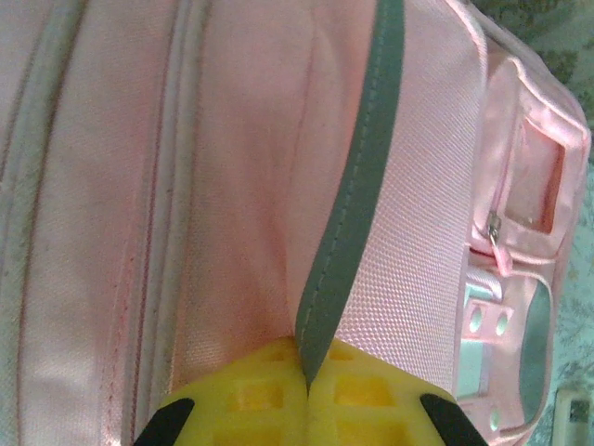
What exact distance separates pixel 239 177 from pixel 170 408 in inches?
2.49

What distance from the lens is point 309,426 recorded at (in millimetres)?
55

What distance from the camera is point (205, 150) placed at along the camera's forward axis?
10.1cm

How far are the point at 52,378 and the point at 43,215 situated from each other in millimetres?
42

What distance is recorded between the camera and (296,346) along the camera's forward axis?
0.084 meters

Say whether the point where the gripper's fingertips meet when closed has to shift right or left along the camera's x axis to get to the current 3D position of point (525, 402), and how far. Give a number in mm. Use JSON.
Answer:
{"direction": "right", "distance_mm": 161}

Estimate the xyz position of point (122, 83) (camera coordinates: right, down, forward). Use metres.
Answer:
(-0.050, -0.039, 0.101)

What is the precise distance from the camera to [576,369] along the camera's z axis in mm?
387

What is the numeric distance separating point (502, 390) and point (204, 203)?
0.243m

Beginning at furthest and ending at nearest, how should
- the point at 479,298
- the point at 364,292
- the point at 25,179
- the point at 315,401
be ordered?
the point at 479,298, the point at 364,292, the point at 25,179, the point at 315,401

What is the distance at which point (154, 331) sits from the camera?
0.093 m

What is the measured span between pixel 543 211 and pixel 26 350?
0.320 meters

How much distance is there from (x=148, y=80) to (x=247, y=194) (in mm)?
42

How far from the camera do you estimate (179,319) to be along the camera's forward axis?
0.094m

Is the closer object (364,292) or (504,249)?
(364,292)

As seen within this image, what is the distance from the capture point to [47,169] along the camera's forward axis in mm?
97

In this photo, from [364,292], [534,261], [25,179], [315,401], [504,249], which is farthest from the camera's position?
[534,261]

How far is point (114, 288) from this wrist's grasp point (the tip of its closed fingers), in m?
0.054

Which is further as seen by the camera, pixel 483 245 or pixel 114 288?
pixel 483 245

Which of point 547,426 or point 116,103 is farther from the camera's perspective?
point 547,426

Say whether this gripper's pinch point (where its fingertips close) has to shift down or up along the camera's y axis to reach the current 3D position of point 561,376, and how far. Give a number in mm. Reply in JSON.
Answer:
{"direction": "down", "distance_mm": 128}

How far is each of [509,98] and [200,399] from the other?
218mm

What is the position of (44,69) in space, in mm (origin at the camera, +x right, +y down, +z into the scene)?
(-71, -43, 99)

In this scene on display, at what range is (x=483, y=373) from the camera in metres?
0.222

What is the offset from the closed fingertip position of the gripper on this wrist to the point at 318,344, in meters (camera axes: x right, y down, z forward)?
(0.002, -0.010, -0.019)

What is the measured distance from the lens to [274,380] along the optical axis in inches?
2.76

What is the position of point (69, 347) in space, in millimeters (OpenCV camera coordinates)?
(-59, 32, 92)
